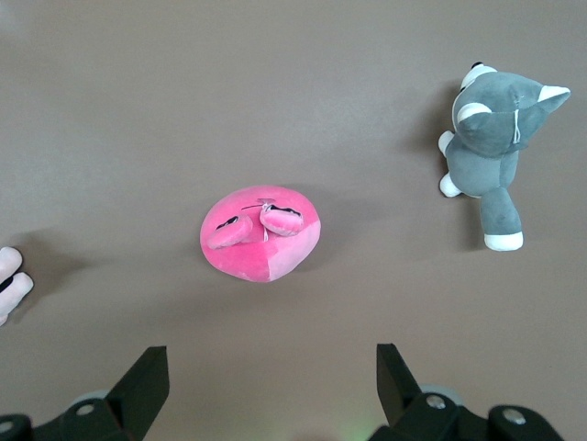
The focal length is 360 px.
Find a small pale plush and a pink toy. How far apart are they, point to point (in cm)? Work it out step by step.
Small pale plush: pixel (15, 285), depth: about 61.9 cm
Pink toy: pixel (258, 233), depth: about 47.8 cm
Gap across the image: about 45.4 cm
Depth gap = 61.9 - 47.8 = 14.1 cm
Total distance = sqrt(gap across the image^2 + depth gap^2) = sqrt(45.4^2 + 14.1^2) = 47.5 cm
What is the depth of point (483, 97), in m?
0.464
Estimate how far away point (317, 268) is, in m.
0.642
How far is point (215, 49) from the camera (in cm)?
59.4
